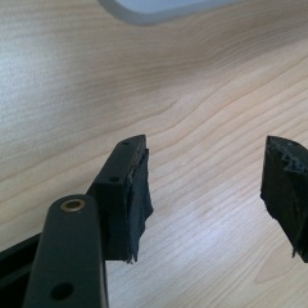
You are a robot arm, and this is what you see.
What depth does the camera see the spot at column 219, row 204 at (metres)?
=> 0.167
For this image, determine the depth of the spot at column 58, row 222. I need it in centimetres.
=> 6.6
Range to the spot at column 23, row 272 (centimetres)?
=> 6.6
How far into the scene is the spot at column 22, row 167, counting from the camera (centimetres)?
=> 12.6
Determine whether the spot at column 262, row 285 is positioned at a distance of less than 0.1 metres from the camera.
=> No
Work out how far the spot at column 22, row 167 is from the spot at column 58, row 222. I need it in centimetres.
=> 7.0
